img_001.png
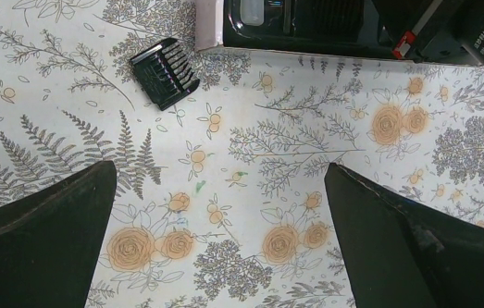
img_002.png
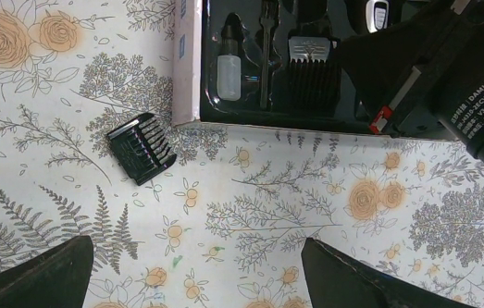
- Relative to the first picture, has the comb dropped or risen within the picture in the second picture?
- dropped
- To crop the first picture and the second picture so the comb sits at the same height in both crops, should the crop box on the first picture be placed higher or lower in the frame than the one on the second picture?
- higher
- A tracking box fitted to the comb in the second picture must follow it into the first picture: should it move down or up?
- up
